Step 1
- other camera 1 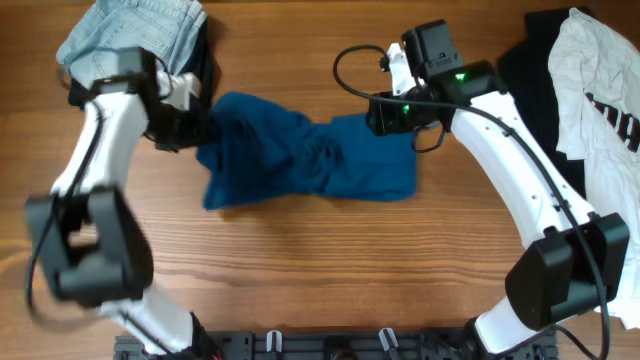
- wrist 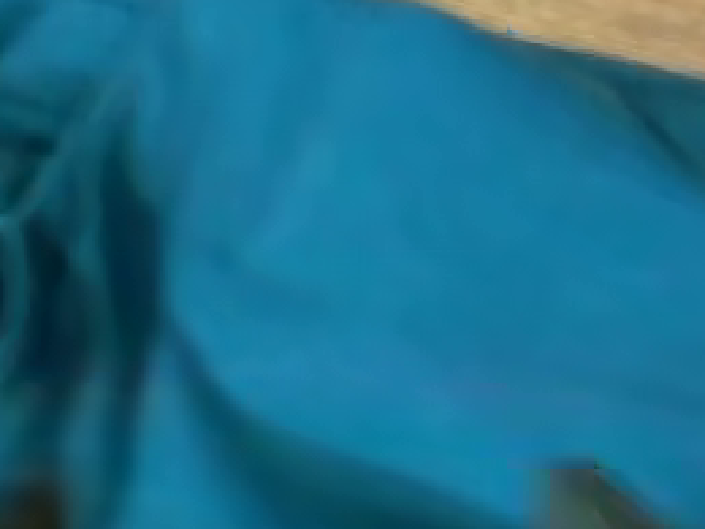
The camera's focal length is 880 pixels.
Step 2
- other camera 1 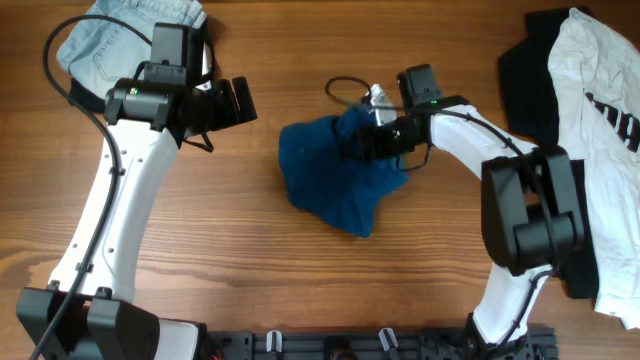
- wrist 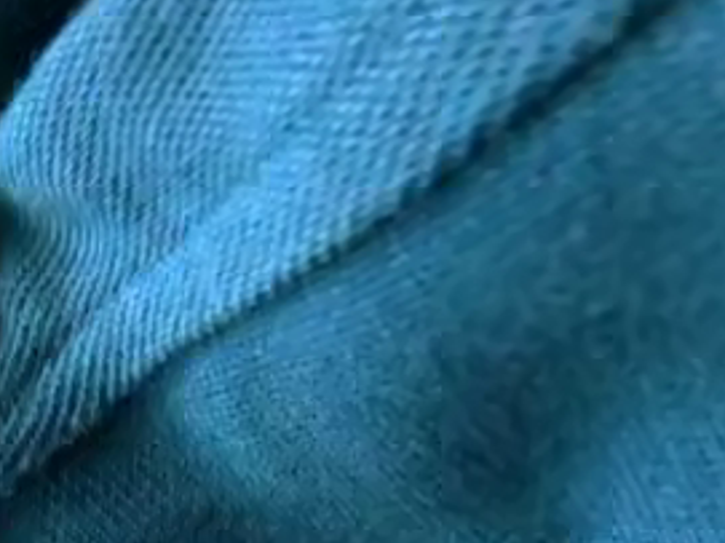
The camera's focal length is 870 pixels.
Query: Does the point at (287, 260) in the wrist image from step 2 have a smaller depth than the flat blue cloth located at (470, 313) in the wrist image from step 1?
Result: yes
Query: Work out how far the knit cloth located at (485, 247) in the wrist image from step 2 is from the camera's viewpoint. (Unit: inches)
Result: ~2.7 in
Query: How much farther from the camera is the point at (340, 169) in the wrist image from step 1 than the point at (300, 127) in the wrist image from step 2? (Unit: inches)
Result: 6.5 in
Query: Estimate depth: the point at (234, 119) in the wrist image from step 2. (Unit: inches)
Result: ~2.7 in
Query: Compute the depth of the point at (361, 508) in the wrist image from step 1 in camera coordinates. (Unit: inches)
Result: ~9.7 in
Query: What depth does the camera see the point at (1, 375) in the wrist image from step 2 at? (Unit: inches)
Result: ~3.0 in
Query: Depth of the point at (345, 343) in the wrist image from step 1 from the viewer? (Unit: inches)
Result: ~9.5 in
